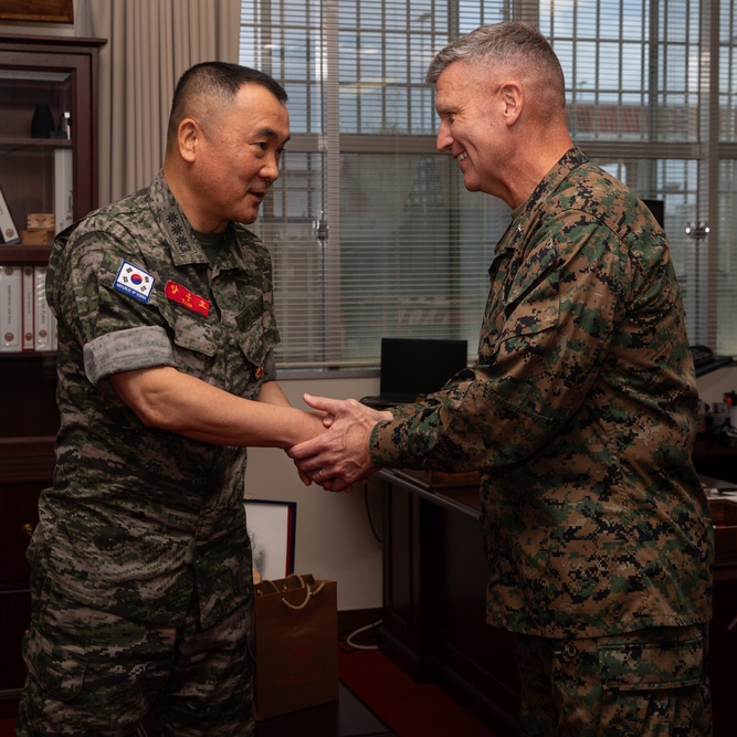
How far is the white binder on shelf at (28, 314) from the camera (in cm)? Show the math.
Opposite edges: (28, 266), (28, 351)
Real size ~ 28.0 cm
Size in pixels = 351 - 266 = 85 px
Focal length ~ 1090 px
Depth = focal length * real size / size in pixels = 1090 * 28.0 / 85 = 359.1 cm
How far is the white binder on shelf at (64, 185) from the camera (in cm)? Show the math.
Opposite edges: (63, 149), (63, 229)
Real size ~ 26.5 cm
Size in pixels = 229 - 149 = 80 px
Depth = focal length * real size / size in pixels = 1090 * 26.5 / 80 = 361.1 cm
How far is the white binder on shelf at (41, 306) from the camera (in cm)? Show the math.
Opposite edges: (43, 267), (44, 351)
Real size ~ 28.0 cm
Size in pixels = sqrt((44 - 43)**2 + (351 - 267)**2) = 84 px
Depth = focal length * real size / size in pixels = 1090 * 28.0 / 84 = 363.3 cm
